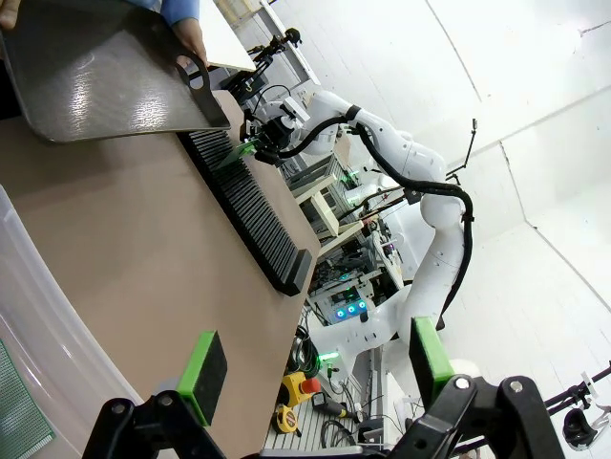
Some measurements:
**Question:** Report the depth value at point column 395, row 426. I need it in m. Round it. Number only.
**Answer:** 1.2

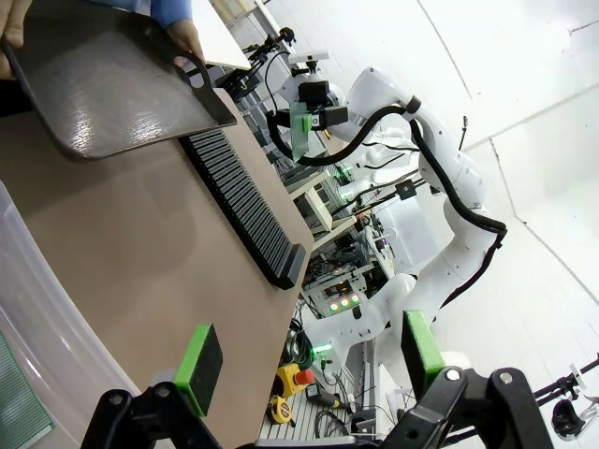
**Question:** Report the depth value at point column 276, row 186. I need it in m. Round it. Number only.
**Answer:** 1.0

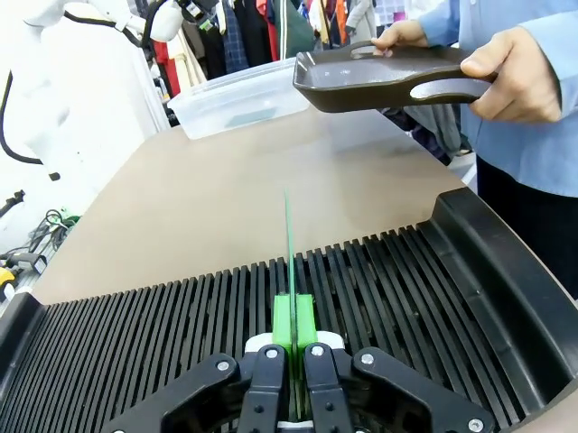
**Question:** Report the depth value at point column 320, row 32. I need it in m. Round it. Number only.
**Answer:** 3.0

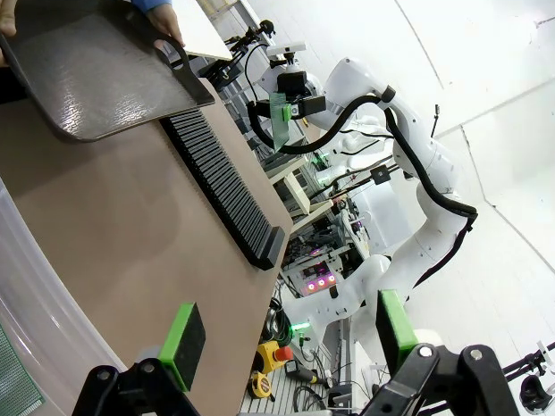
**Question:** Report the depth value at point column 527, row 205. I need it in m. Round it. Number only.
**Answer:** 3.5

